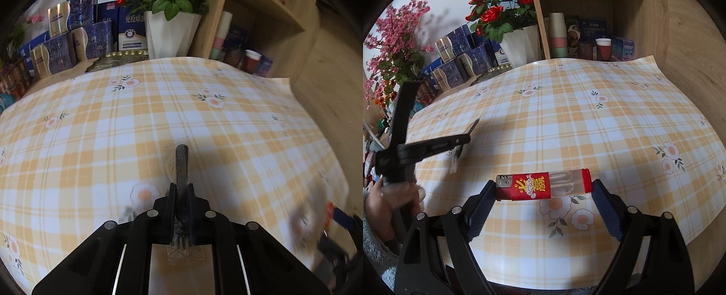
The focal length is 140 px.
distance camera the surface at <497, 260>
11.8 cm

Depth reading at the spork handle at <473, 127>?
26.3 cm

Find the distance between the surface at <523, 139> and the camera.
23.4 cm

